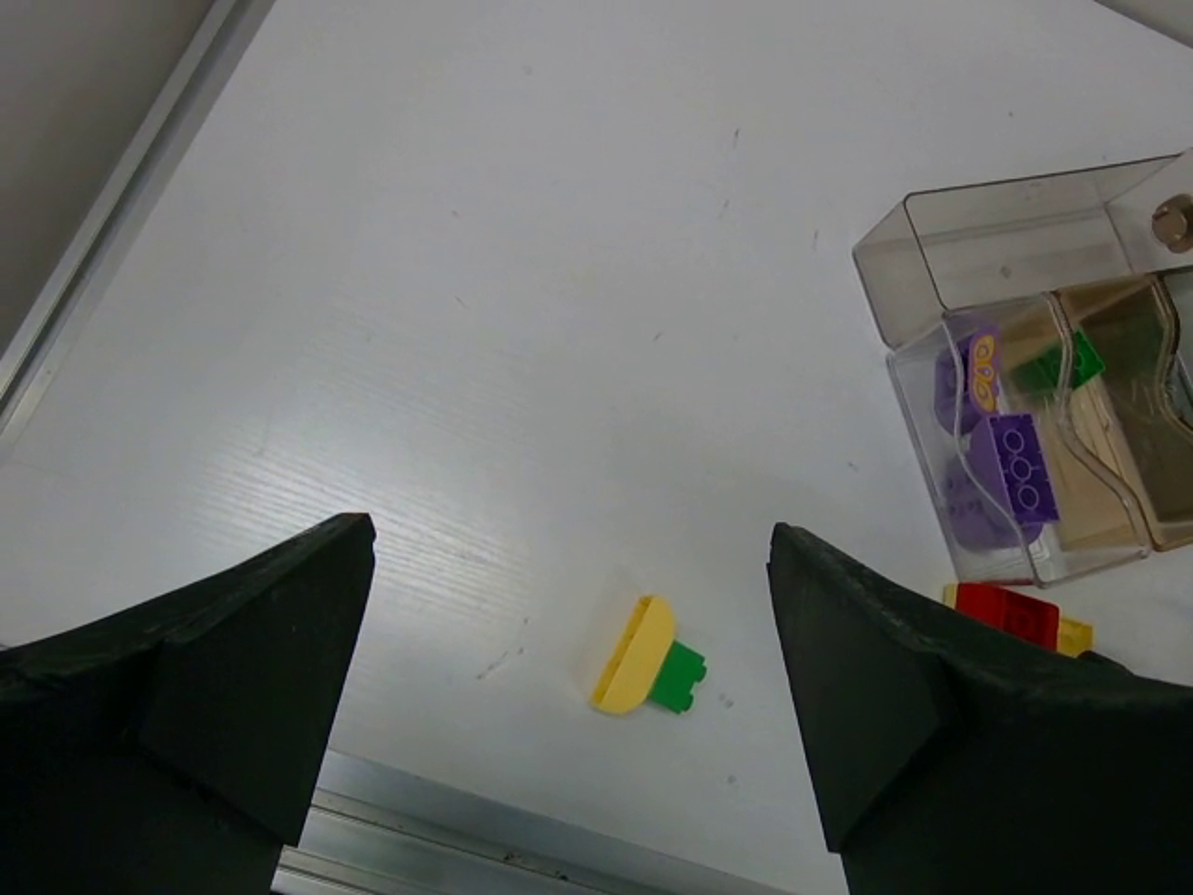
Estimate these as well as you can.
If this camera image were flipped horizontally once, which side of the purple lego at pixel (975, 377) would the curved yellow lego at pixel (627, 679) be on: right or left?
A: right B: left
A
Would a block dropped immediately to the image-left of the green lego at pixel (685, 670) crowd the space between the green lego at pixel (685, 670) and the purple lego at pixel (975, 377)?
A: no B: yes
A
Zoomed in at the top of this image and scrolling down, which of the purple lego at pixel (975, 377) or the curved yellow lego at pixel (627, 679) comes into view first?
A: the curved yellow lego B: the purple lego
B
